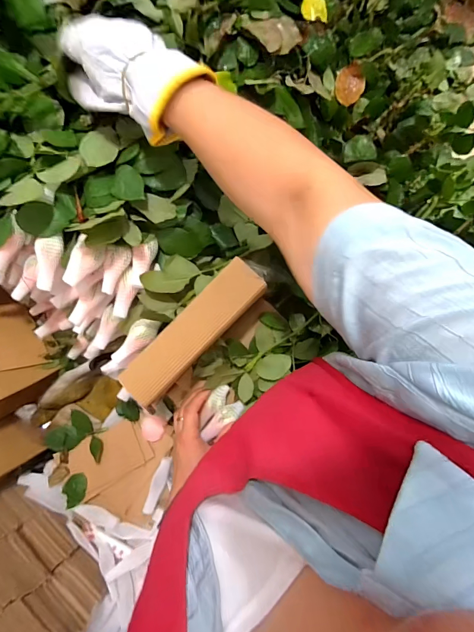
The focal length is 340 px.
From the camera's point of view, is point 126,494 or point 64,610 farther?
point 126,494

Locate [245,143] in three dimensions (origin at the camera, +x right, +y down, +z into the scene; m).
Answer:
(0.007, -0.152, 0.295)

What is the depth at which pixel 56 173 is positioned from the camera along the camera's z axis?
39.9 cm

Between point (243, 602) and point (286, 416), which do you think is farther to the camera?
point (286, 416)

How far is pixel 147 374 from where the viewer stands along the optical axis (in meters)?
0.406

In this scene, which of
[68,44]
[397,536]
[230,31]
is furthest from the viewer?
[230,31]

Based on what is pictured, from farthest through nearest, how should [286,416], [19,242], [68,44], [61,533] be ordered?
[61,533], [19,242], [68,44], [286,416]

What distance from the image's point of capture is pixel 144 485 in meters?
0.558

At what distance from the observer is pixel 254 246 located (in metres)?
0.471

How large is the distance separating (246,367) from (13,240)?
0.334 m

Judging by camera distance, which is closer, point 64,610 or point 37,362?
point 64,610

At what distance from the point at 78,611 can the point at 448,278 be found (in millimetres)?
615

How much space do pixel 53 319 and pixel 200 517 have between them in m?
0.445

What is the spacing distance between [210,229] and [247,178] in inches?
6.01

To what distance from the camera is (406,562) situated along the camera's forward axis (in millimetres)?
133

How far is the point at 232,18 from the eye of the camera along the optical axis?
45.5 centimetres

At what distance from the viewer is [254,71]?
1.525 ft

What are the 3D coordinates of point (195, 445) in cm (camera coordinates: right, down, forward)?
(-5.5, 17.1, 44.2)

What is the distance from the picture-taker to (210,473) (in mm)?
283

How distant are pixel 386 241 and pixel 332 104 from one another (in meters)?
0.429

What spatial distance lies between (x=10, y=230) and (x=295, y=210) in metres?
0.337

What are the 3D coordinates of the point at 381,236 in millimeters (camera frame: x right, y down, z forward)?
(99, -55, 229)

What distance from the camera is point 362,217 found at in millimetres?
243
